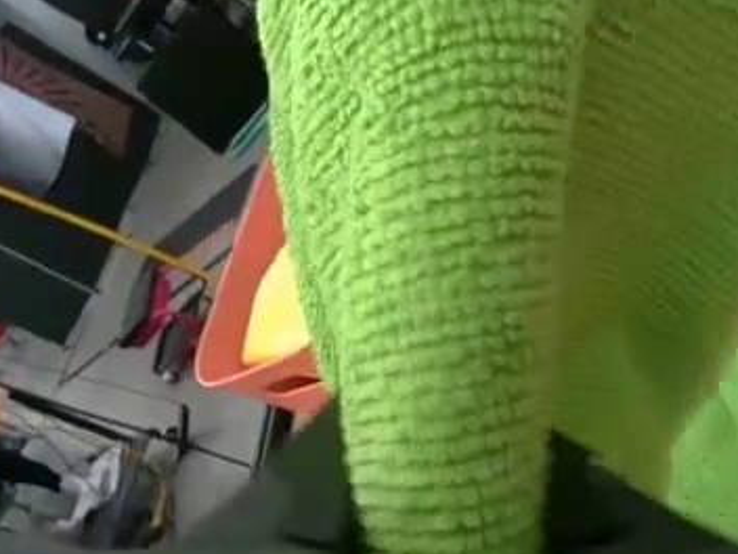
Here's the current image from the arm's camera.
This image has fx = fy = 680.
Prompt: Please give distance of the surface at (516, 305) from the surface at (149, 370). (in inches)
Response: My estimate is 166.2in.

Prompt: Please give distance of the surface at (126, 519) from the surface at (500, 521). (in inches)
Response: My estimate is 131.0in.

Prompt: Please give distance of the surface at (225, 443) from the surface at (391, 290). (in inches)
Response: My estimate is 120.0in.

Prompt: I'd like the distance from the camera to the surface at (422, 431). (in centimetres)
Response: I'd say 6.5cm.

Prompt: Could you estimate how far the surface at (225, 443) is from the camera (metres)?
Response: 2.957m, roughly.

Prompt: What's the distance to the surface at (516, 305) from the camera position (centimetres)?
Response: The depth is 6.6cm.

